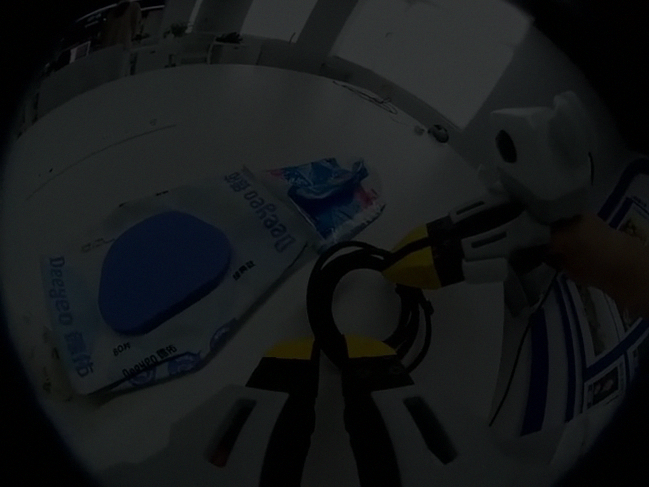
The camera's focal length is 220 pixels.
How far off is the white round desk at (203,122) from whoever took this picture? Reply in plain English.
Looks like 24.7 centimeters.
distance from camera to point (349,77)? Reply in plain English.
187.0 centimeters, roughly.
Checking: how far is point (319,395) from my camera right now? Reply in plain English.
The depth is 11.4 centimeters.
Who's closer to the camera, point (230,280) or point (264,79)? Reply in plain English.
Point (230,280) is nearer.
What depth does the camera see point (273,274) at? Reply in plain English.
I'd say 14.5 centimeters.
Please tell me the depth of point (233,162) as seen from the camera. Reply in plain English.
21.6 centimeters from the camera.
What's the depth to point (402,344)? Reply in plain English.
About 15.3 centimeters from the camera.
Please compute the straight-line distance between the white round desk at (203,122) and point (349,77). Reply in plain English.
They're about 234.7 centimeters apart.
